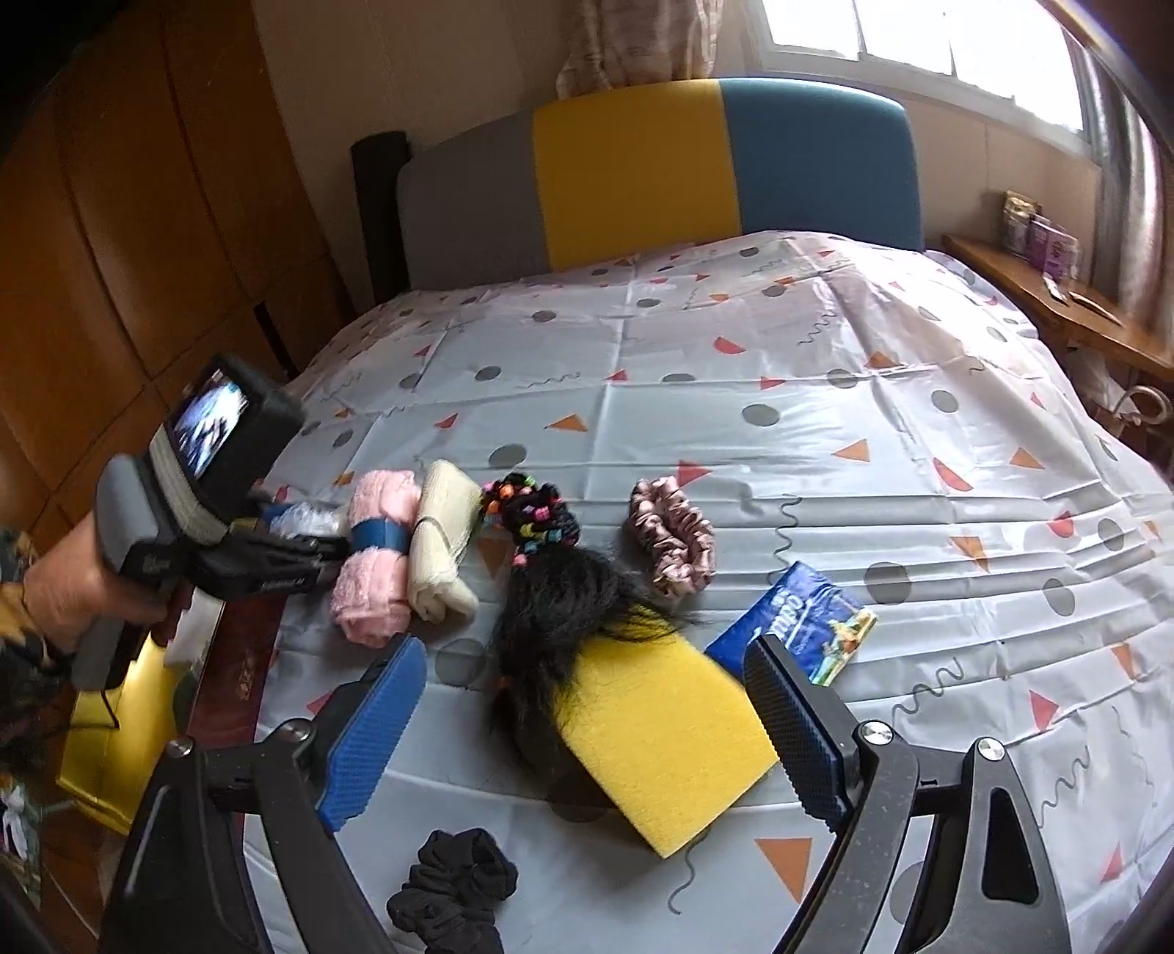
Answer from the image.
the blue packet depth:
18.2 centimetres
the bed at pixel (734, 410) depth:
33.7 centimetres
the black scrunchie at pixel (451, 887) depth:
12.7 centimetres
the yellow sponge depth:
15.7 centimetres
the pink satin scrunchie at pixel (672, 543) depth:
24.3 centimetres
the pink satin scrunchie at pixel (672, 543) width (real):
3.8 centimetres
direct distance the black scrunchie at pixel (451, 887)–the yellow sponge at pixel (660, 742):
10.6 centimetres
